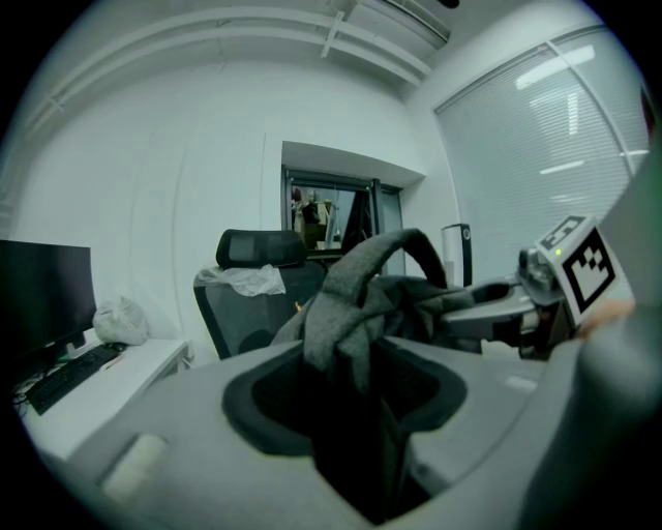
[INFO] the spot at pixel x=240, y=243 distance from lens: 59.4 cm
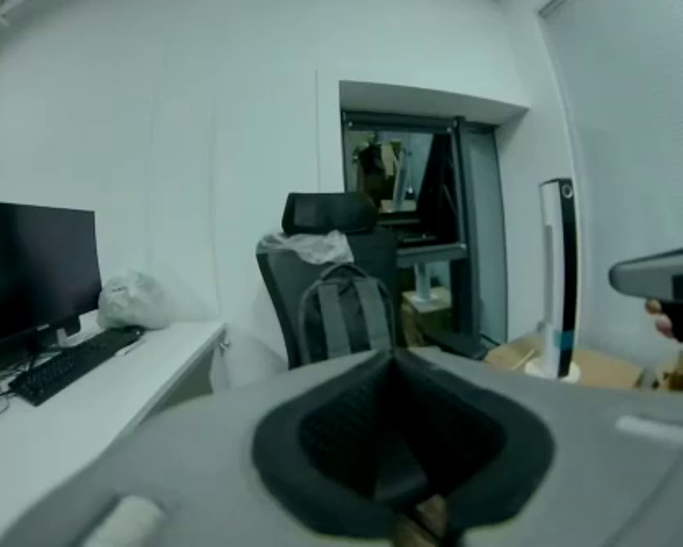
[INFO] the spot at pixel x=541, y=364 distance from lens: 95.2 cm
